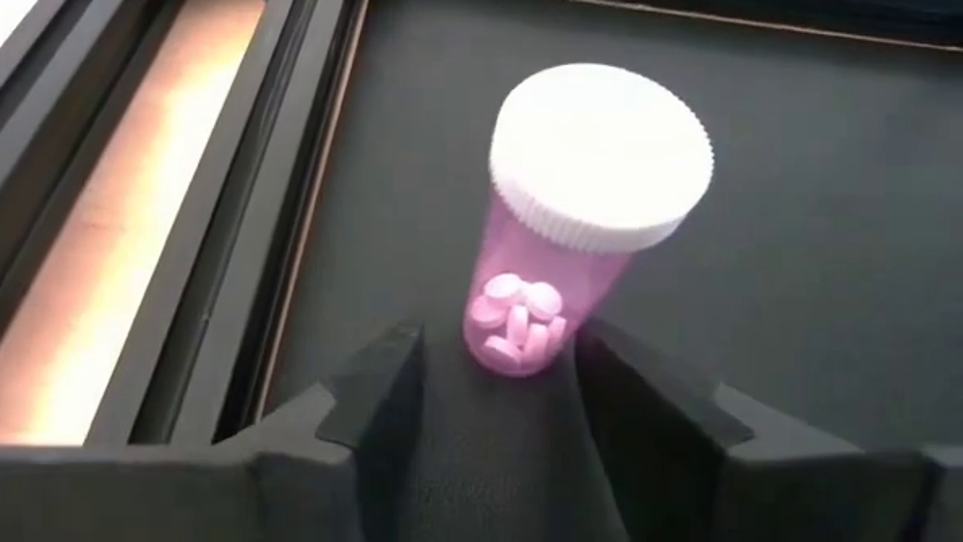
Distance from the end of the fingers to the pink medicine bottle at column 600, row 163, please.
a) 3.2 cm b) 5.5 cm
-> b) 5.5 cm
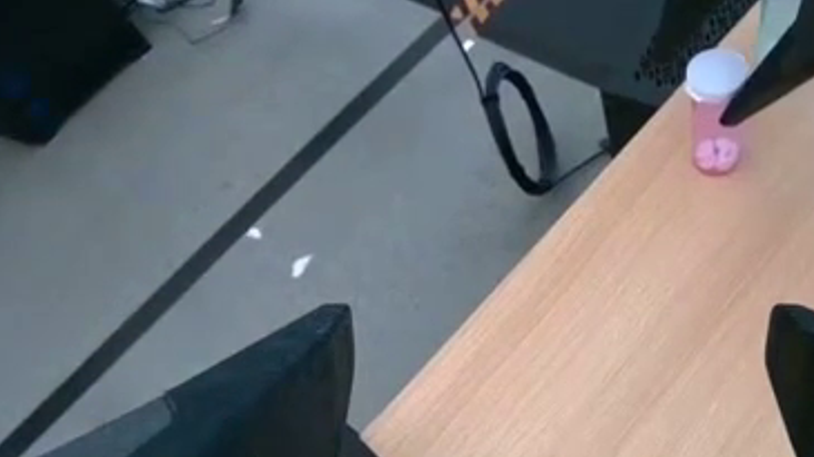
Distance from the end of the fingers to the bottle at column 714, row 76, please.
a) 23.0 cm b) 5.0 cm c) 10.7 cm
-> a) 23.0 cm
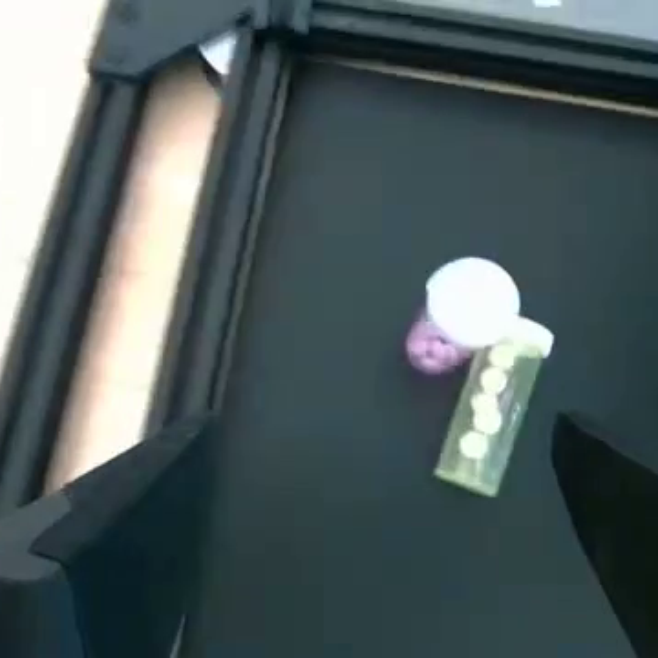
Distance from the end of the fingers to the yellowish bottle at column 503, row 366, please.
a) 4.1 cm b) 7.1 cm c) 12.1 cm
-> c) 12.1 cm
